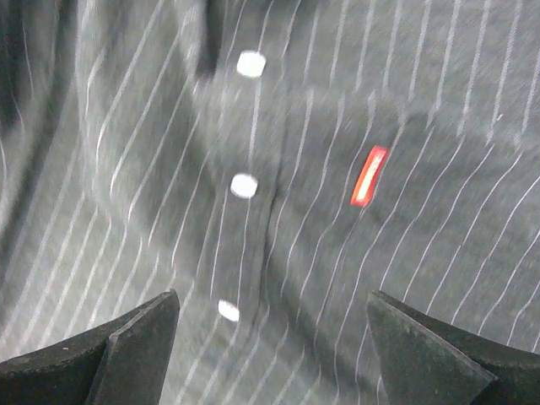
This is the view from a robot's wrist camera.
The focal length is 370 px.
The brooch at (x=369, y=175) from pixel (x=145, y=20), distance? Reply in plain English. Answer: A string stretched from the brooch at (x=369, y=175) to pixel (x=145, y=20) would measure 13.1 centimetres.
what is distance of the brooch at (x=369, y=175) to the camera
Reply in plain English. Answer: The brooch at (x=369, y=175) is at a depth of 16.0 centimetres.
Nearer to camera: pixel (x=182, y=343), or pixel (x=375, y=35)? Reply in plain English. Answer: Measured from the camera, the closer of pixel (x=182, y=343) and pixel (x=375, y=35) is pixel (x=375, y=35).
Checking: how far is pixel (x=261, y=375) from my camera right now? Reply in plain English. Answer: The distance between the camera and pixel (x=261, y=375) comes out to 18.0 centimetres.
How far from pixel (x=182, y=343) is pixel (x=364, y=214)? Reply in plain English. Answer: Measured point to point, pixel (x=364, y=214) and pixel (x=182, y=343) are 11.9 centimetres apart.
